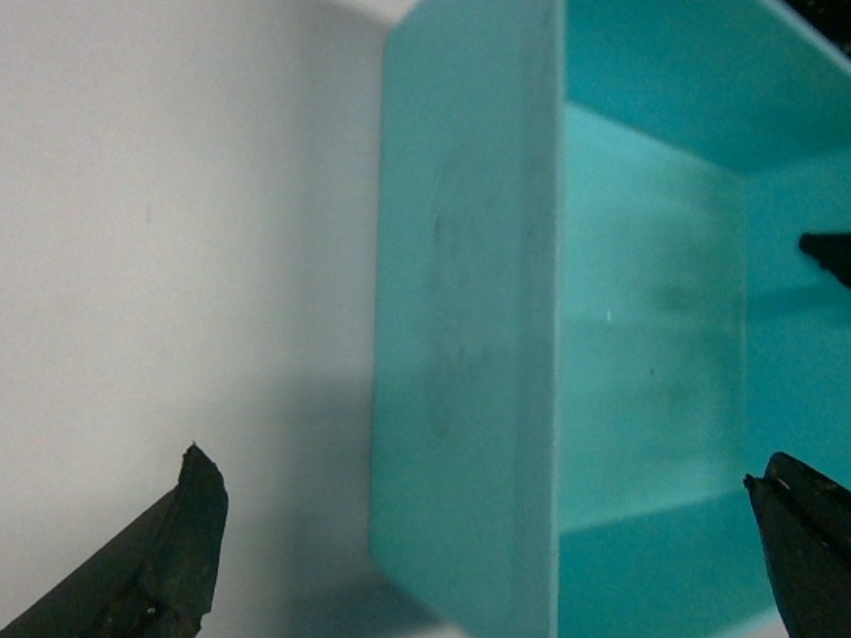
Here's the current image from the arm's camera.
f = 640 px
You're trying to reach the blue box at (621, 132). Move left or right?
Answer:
Right.
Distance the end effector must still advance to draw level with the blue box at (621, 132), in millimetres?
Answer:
277 mm.
